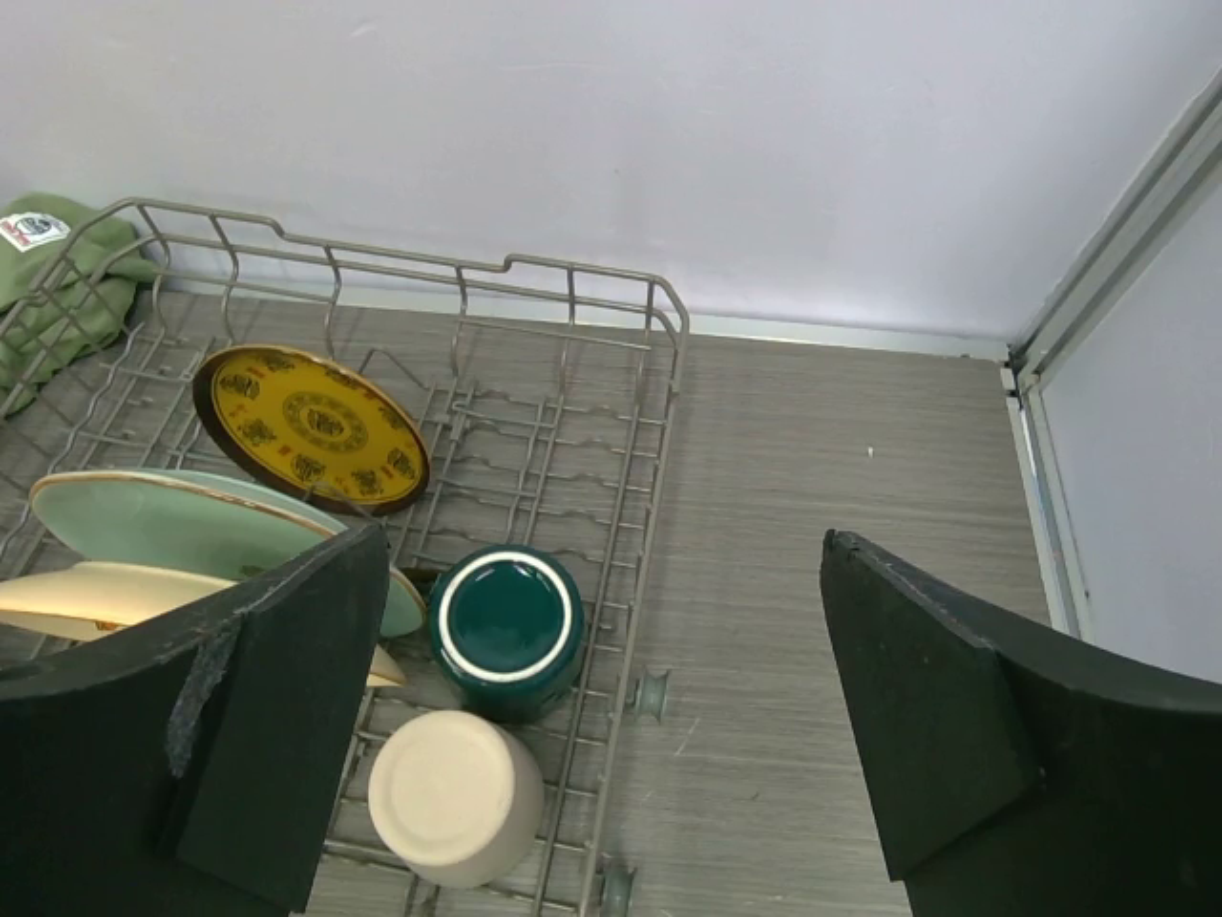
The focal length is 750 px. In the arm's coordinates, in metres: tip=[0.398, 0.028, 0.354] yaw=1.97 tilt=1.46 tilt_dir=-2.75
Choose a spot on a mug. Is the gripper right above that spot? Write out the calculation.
Mug: at (505, 627)
Where the gripper would land: (603, 808)
Offset right in the image ≈ -0.052 m
Offset up in the image ≈ 0.075 m
Image right, in the arm's axes = (cos(yaw), sin(yaw)) = (cos(1.97), sin(1.97)) = (-0.389, 0.921)
Image up, in the arm's axes = (-sin(yaw), cos(yaw)) = (-0.921, -0.389)
Move = offset right * image right + offset up * image up = -0.052 * (-0.389, 0.921) + 0.075 * (-0.921, -0.389) = (-0.049, -0.077) m
Goal = tip + move = (0.398, 0.028) + (-0.049, -0.077) = (0.349, -0.049) m
Length of the move = sqrt((-0.049)^2 + (-0.077)^2) = 0.091 m
Lined up (within 0.02 m)? 0.091 >= 0.02, so no
